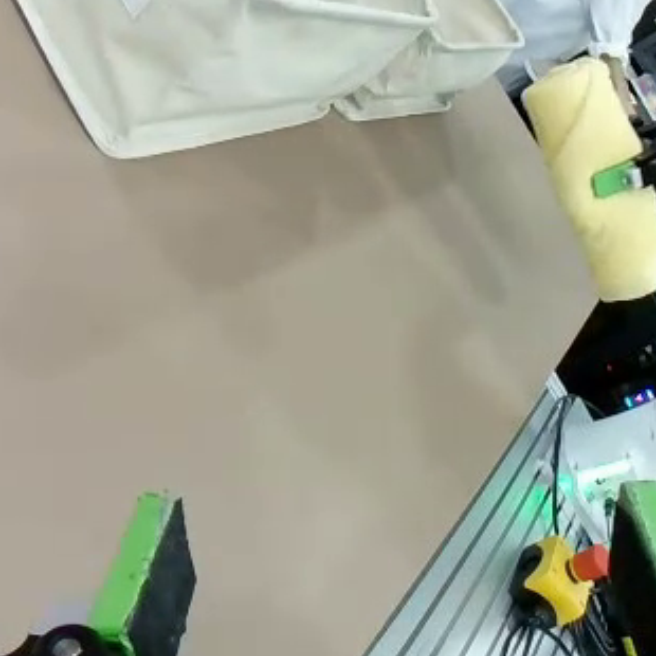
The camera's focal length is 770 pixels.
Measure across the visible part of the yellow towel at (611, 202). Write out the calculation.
Physical size ≈ 20.9 cm
Edges: (562, 65), (644, 294)
Size in the image = √((644 − 562)² + (294 − 65)²) = 243 px
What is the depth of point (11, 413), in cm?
30.0
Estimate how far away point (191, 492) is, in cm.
36.0
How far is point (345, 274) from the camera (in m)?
0.56
